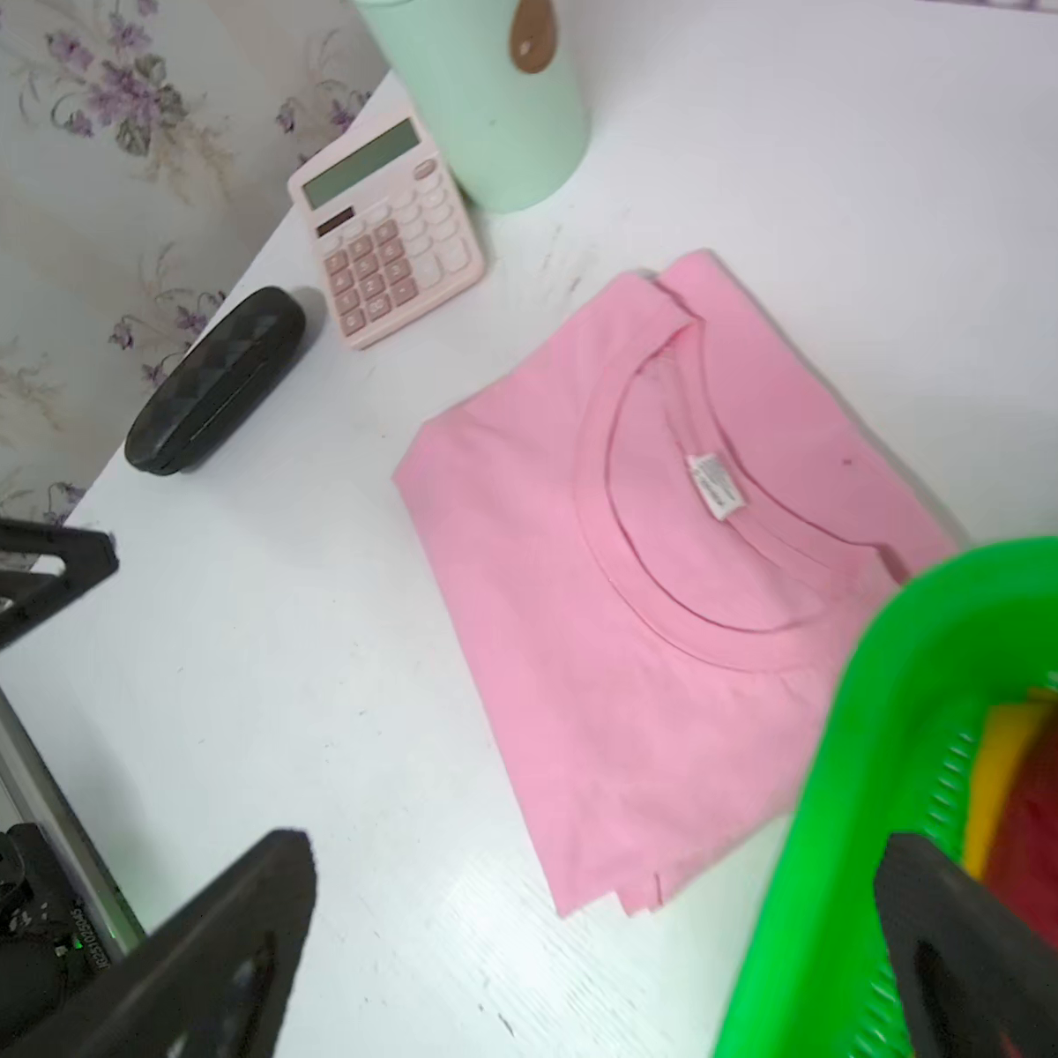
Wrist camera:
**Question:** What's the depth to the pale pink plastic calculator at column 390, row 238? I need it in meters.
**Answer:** Measured from the camera, the pale pink plastic calculator at column 390, row 238 is 0.415 meters away.

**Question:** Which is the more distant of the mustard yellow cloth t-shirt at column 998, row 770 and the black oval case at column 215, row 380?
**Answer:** Checking the mustard yellow cloth t-shirt at column 998, row 770 against the black oval case at column 215, row 380, the farther from the camera turns out to be the black oval case.

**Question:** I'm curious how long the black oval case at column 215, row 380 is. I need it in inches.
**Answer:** The true length of the black oval case at column 215, row 380, not its pixel size, is 6.2 inches.

